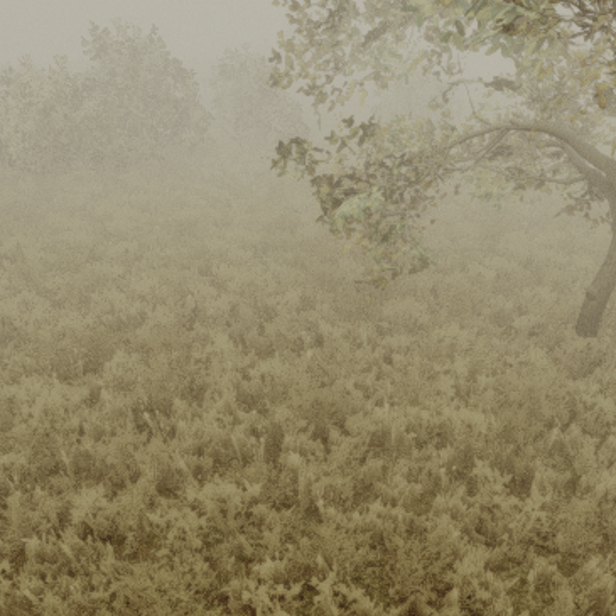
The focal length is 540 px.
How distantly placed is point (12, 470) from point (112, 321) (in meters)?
3.19

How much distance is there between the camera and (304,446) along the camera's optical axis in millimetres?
4933

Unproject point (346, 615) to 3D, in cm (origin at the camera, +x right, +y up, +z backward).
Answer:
(29, -230, -380)

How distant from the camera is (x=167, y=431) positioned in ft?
18.9

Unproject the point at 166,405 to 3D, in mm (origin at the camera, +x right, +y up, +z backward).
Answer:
(-1549, -1107, -6022)

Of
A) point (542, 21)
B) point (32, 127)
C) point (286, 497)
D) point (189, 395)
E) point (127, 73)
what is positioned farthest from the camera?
point (127, 73)

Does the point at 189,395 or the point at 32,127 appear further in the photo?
the point at 32,127

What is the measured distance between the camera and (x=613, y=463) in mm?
5124

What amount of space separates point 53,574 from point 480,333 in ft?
19.4

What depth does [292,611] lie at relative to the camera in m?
3.79

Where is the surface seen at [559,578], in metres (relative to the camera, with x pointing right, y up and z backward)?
(1.90, -2.04, -3.75)

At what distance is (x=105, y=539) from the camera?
465 cm

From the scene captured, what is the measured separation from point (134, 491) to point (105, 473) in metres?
1.19

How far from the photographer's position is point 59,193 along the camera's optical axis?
13812 mm

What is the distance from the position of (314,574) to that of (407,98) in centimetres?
2147

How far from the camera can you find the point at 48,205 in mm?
12686

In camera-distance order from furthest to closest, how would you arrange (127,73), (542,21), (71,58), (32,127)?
(71,58) → (127,73) → (32,127) → (542,21)

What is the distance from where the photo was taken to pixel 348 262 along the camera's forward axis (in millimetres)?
9251

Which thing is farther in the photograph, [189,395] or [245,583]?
[189,395]

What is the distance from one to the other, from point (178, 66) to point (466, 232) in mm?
10334

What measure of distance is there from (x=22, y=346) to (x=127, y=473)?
120 inches

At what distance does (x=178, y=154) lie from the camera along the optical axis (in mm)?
17577
